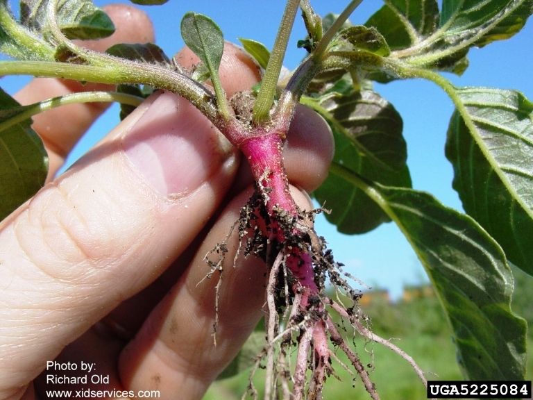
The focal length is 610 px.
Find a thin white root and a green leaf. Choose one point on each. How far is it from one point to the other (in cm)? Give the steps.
Thin white root: at (380, 341), depth: about 9.5 cm
Green leaf: at (461, 280), depth: about 10.5 cm
Gap in the image plane: about 1.8 cm
Depth gap = 10.5 - 9.5 = 1.0 cm
Distance = sqrt(gap in the image plane^2 + depth gap^2) = sqrt(1.8^2 + 1.0^2) = 2.1 cm
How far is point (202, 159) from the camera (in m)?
0.104
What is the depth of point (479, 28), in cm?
10.4
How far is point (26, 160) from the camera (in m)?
0.106
